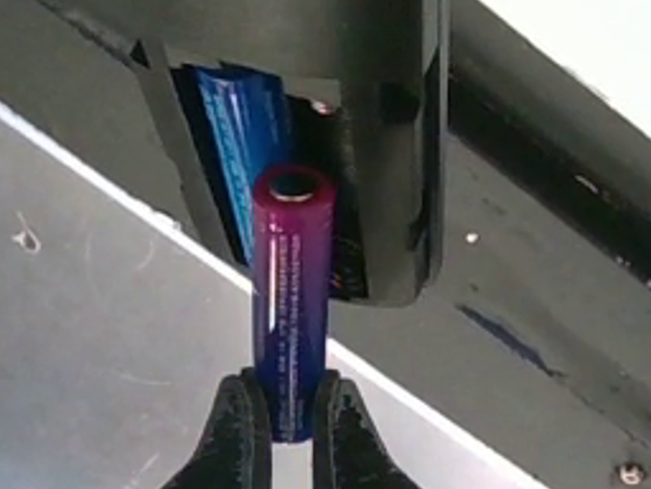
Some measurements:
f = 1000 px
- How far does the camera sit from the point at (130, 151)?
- Approximately 38.0 centimeters.
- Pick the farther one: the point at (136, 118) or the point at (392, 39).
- The point at (136, 118).
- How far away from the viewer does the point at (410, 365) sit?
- Approximately 40.6 centimeters.
